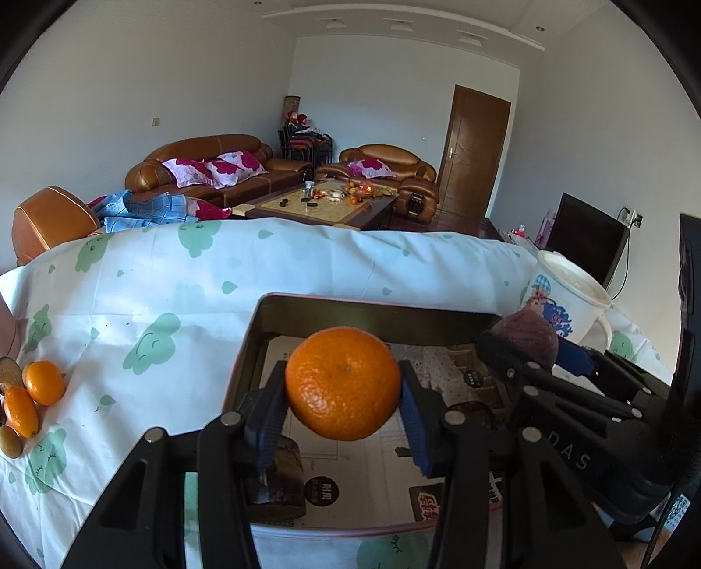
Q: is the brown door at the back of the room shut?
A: Yes, it's shut.
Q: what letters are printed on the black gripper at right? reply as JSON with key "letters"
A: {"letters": "DAS"}
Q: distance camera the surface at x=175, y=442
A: 2.5 inches.
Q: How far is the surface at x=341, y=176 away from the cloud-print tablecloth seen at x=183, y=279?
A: 127.6 inches.
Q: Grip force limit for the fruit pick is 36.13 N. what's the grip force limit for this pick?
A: The grip force limit is 36.13 N.
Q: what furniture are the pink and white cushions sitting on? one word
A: Sofa
